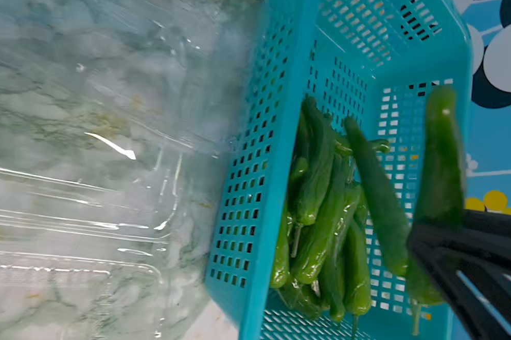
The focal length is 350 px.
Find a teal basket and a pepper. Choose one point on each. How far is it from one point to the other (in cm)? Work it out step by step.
Teal basket: pixel (363, 39), depth ≈ 39.5 cm
Pepper: pixel (312, 193), depth ≈ 26.6 cm
Difference in the image plane ≈ 18.7 cm
Depth difference = 39.5 − 26.6 = 12.9 cm
Distance = √(difference in the image plane² + depth difference²) = √(18.7² + 12.9²) = 22.7 cm
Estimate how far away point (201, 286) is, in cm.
28.1
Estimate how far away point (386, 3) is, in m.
0.351
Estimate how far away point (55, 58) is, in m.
0.217
